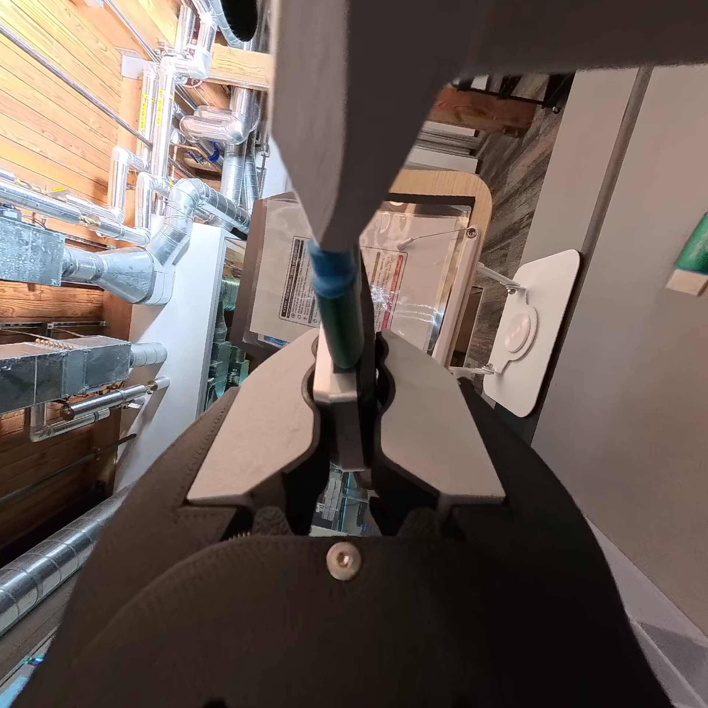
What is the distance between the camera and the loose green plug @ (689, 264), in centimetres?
21.2 cm

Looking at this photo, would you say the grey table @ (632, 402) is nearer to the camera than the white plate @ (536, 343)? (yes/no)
yes

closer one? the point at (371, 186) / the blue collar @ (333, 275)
the point at (371, 186)

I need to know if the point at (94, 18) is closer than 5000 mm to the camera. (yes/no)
yes

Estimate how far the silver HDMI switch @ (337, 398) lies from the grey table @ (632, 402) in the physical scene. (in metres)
0.296 m

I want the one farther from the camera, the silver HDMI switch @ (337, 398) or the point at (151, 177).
the point at (151, 177)

